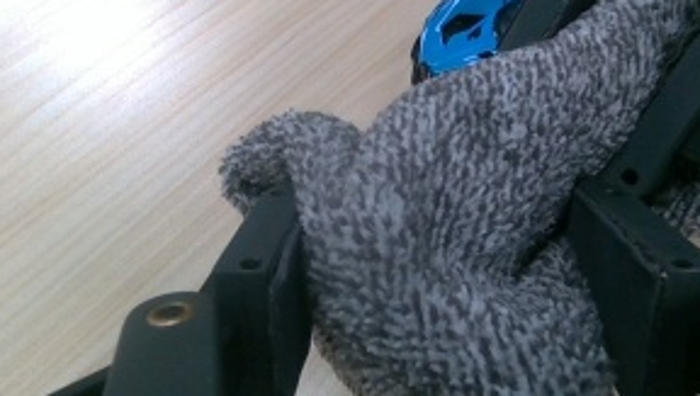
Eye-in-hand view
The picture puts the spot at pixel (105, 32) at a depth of 247 mm.
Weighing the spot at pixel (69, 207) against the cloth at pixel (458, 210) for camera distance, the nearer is the cloth at pixel (458, 210).
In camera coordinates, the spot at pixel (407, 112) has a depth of 91 mm.
